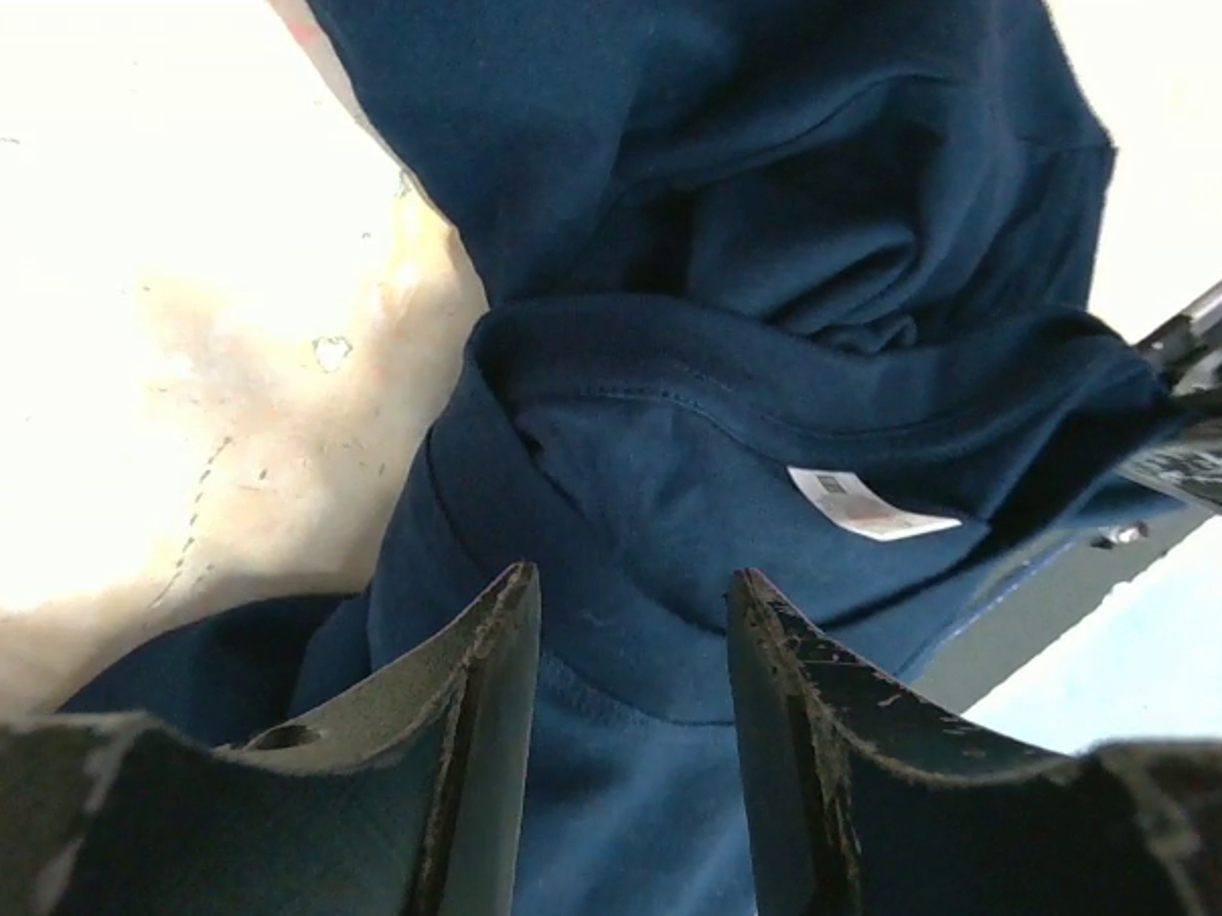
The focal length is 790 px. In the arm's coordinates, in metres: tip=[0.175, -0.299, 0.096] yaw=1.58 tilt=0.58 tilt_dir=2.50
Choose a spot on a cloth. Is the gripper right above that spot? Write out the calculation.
Cloth: at (775, 234)
Where the gripper would land: (603, 545)
Error right in the picture ≈ 0.050 m
Error up in the picture ≈ 0.058 m
Picture right, in the arm's axes = (cos(yaw), sin(yaw)) = (cos(1.58), sin(1.58)) = (-0.009, 1.000)
Picture up, in the arm's axes = (-sin(yaw), cos(yaw)) = (-1.000, -0.009)
Move = error right · picture right + error up · picture up = 0.050 · (-0.009, 1.000) + 0.058 · (-1.000, -0.009) = (-0.058, 0.049) m
Goal = tip + move = (0.175, -0.299) + (-0.058, 0.049) = (0.117, -0.250) m
Distance to move = √((-0.058)² + 0.049²) = 0.076 m
Lined up (within 0.02 m)? 0.076 ≥ 0.02, so no
